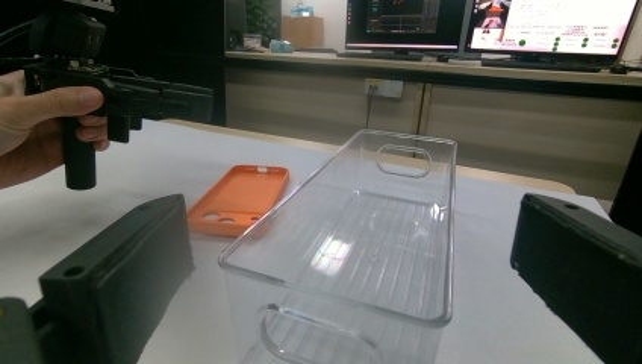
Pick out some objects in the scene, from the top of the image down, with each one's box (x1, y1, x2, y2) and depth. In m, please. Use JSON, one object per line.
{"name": "computer monitor", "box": [466, 0, 637, 65], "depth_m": 1.371}
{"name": "computer monitor", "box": [345, 0, 466, 53], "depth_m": 1.705}
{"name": "light blue box", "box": [270, 39, 292, 53], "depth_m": 1.908}
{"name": "white power outlet", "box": [365, 79, 403, 99], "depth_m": 1.491}
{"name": "clear plastic bin", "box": [220, 130, 456, 364], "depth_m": 0.261}
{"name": "orange phone case", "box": [188, 165, 289, 237], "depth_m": 0.374}

